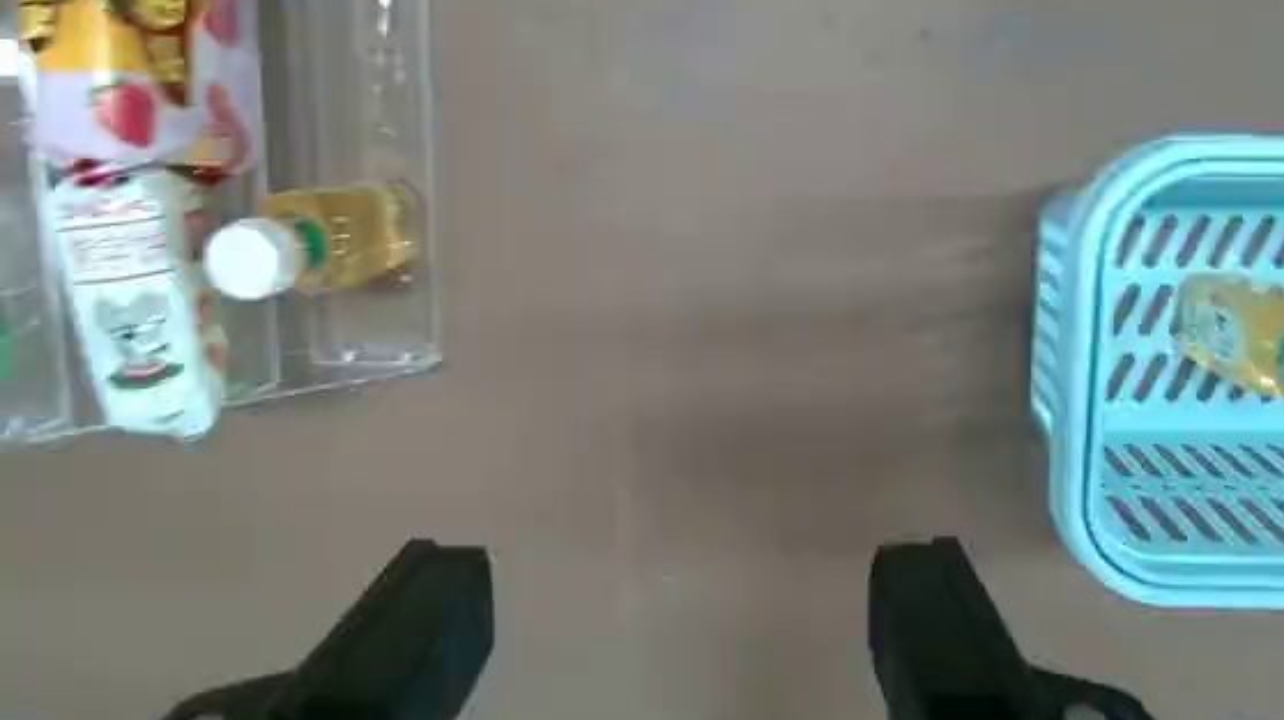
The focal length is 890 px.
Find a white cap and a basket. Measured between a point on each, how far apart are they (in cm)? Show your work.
White cap: pixel (254, 256), depth: about 44.5 cm
Basket: pixel (1200, 493), depth: about 52.6 cm
Offset in the image plane: about 53.6 cm
Depth offset = 52.6 - 44.5 = 8.1 cm
Straight-line distance = sqrt(offset in the image plane^2 + depth offset^2) = sqrt(53.6^2 + 8.1^2) = 54.2 cm
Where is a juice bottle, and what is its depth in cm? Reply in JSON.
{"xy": [1271, 339], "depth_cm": 49.5}
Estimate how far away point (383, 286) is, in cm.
60.9
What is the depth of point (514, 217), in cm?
60.2
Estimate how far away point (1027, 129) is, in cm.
58.5
